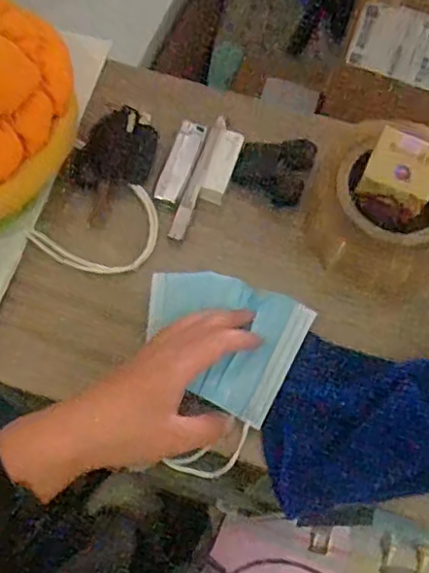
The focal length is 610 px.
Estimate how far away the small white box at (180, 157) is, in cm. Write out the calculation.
Endpoints: (198, 123), (163, 202)
Actual size ≈ 7.2 cm
Size in the image = √((198 - 163)² + (202 - 123)²) = 86 px
Depth = focal length × actual size / size in the image = 610 × 7.2 / 86 = 51.1 cm
